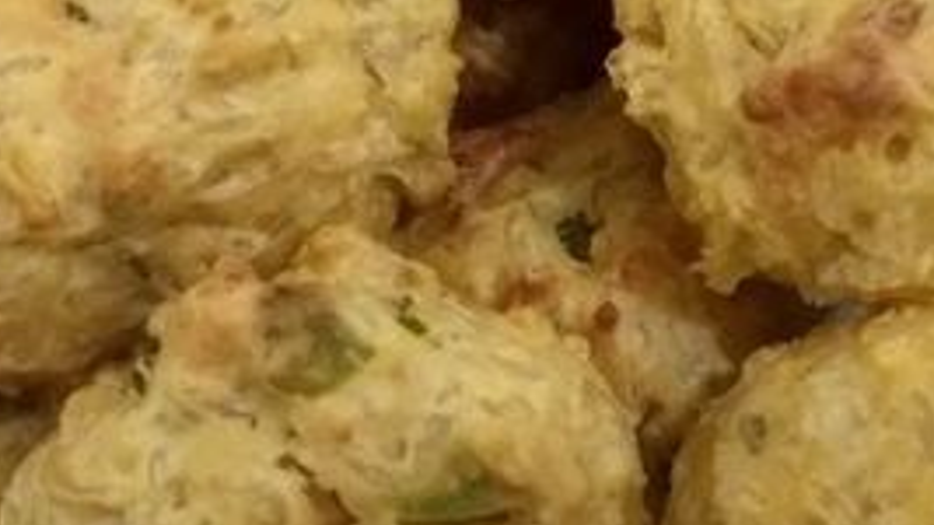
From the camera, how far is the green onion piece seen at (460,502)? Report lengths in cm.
37 centimeters, roughly.
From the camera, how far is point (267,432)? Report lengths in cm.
38 centimeters, roughly.
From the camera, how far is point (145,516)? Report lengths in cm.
38 centimeters, roughly.
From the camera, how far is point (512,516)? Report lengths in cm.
37 centimeters, roughly.
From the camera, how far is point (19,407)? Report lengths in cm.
41 centimeters, roughly.
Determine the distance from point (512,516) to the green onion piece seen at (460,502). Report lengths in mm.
Estimated: 5 millimeters.
